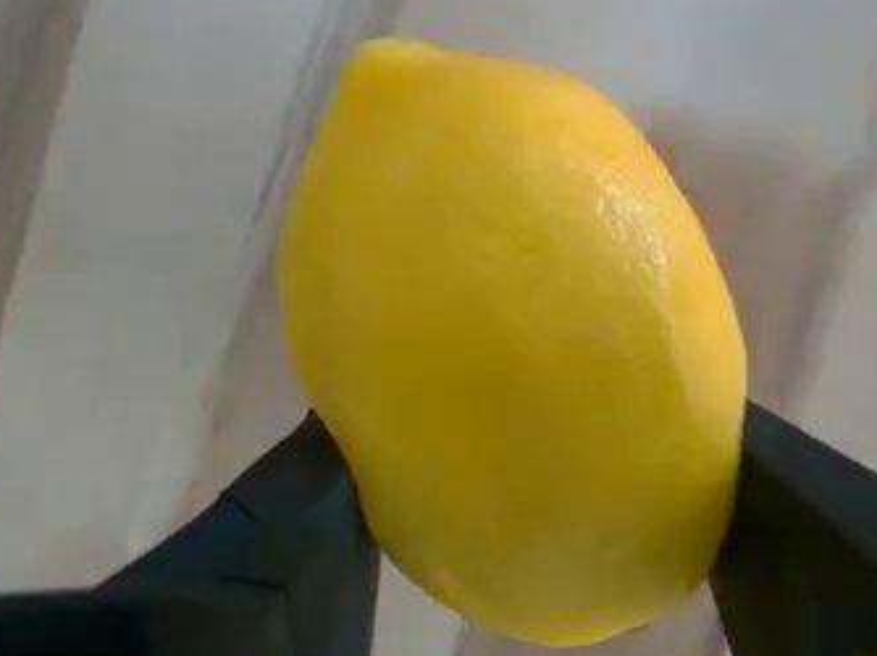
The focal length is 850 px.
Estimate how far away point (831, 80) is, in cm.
13.2
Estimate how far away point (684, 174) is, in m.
0.134
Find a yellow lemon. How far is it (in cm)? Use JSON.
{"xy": [513, 329], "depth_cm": 7.7}
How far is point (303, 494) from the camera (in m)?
0.074
